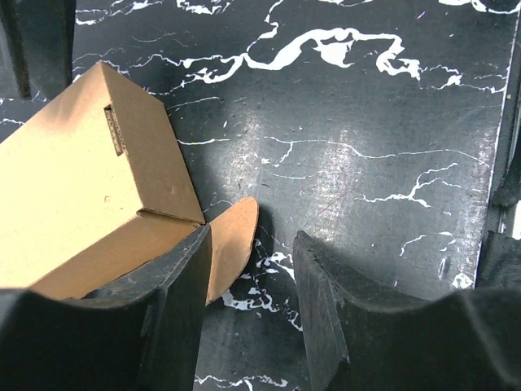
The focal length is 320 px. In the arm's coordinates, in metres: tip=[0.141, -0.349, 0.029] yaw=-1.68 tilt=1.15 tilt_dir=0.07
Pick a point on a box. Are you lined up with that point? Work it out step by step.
Box: at (98, 199)
Where the gripper would land, going straight down: (250, 238)
Gap right in the image ≈ -0.061 m
Gap up in the image ≈ 0.016 m
Image right, in the arm's axes = (cos(yaw), sin(yaw)) = (cos(-1.68), sin(-1.68)) = (-0.109, -0.994)
Image up, in the arm's axes = (-sin(yaw), cos(yaw)) = (0.994, -0.109)
Move = gap right × image right + gap up × image up = -0.061 × (-0.109, -0.994) + 0.016 × (0.994, -0.109) = (0.023, 0.059) m
New position = tip + move = (0.141, -0.349) + (0.023, 0.059) = (0.164, -0.290) m
Length of the move = √(0.023² + 0.059²) = 0.063 m
Lined up (within 0.02 m)? 0.063 ≥ 0.02, so no
